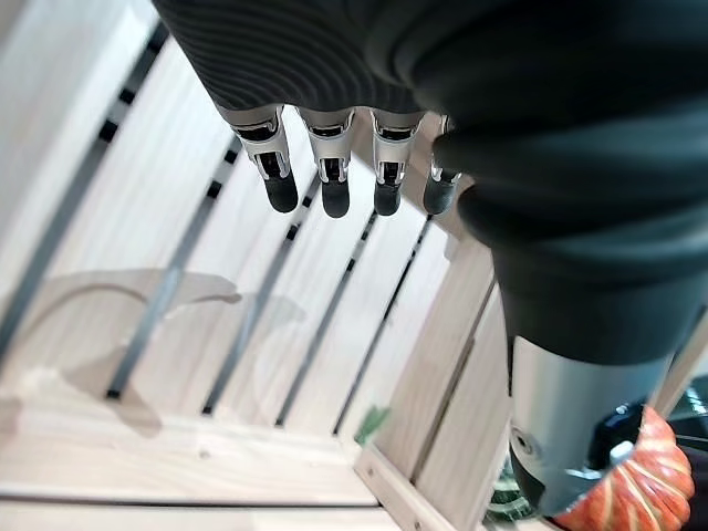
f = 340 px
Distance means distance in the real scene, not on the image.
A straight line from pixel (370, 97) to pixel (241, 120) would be 4.5 cm long.
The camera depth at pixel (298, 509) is 27.4 cm.
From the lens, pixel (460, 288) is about 41.5 cm away.
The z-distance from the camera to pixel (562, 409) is 6.2 cm.
